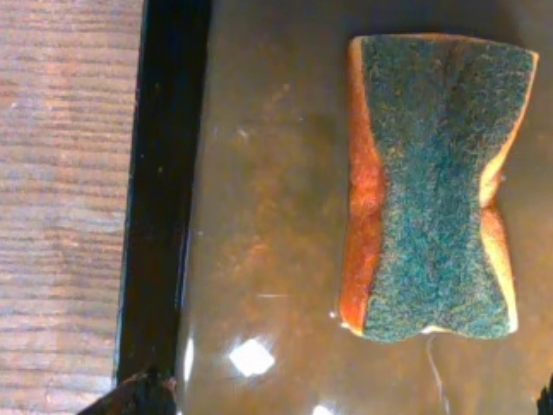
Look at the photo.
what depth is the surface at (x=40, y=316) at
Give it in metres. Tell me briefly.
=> About 0.208 metres.
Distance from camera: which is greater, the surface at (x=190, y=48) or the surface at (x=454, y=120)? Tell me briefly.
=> The surface at (x=190, y=48), it's more distant.
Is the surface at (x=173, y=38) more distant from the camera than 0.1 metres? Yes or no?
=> yes
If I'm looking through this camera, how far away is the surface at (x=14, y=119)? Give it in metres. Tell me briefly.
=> I'd say 0.199 metres.
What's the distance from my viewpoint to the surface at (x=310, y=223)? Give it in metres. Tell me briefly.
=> Estimated at 0.190 metres.
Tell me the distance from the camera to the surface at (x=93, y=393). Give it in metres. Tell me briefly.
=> Maybe 0.210 metres.
